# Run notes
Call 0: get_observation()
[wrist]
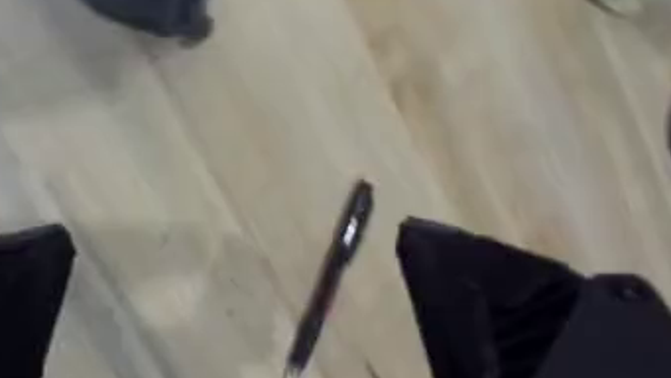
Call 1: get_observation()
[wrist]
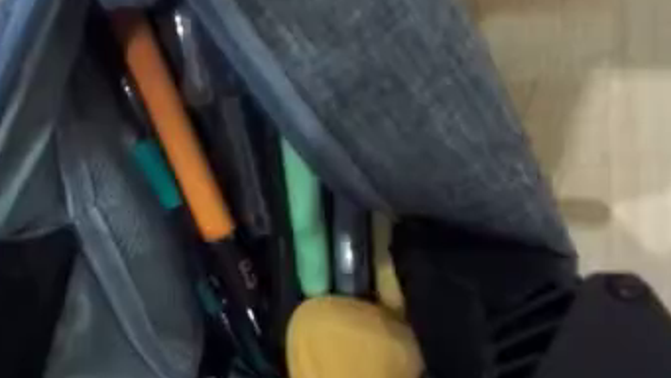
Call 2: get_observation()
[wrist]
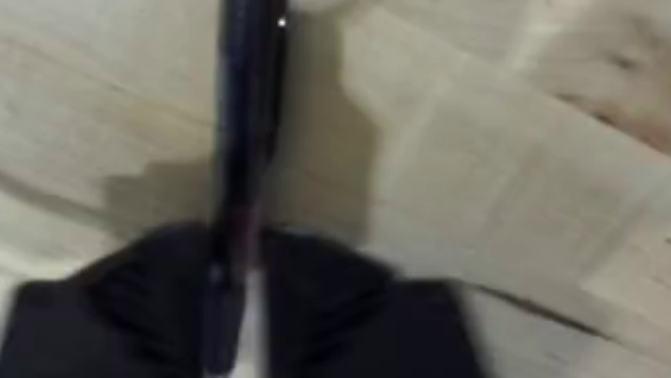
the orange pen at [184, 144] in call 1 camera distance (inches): 8.4
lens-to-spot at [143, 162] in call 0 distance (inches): 16.5
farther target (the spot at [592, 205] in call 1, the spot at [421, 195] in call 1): spot at [592, 205] in call 1
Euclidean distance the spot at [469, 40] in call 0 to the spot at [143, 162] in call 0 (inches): 9.8
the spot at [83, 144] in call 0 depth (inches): 15.9
